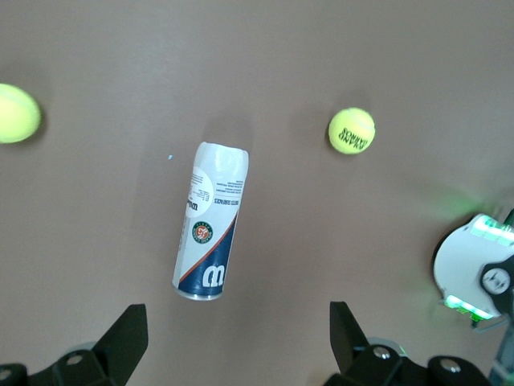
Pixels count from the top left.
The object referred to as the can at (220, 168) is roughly 21.0 cm long.
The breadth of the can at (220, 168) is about 6.8 cm.
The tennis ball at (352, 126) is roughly 6.6 cm across.
